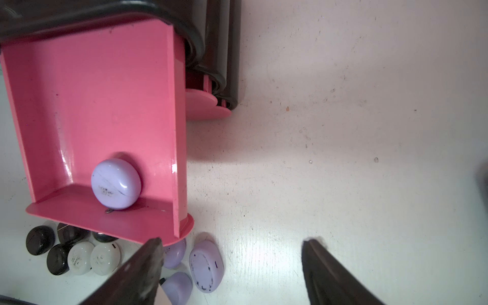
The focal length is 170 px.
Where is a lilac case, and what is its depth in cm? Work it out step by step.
Location: (206, 258)
Edges: (190, 270), (222, 262)
Apparent size = sqrt((222 - 190)^2 + (270 - 262)^2) = 33 px
Real size ≈ 4.4 cm
Distance from the camera = focal length * real size / apparent size = 170 * 4.4 / 33 = 22.7 cm
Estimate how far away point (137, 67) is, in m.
0.161
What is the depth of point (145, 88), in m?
0.163
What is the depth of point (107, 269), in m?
0.277
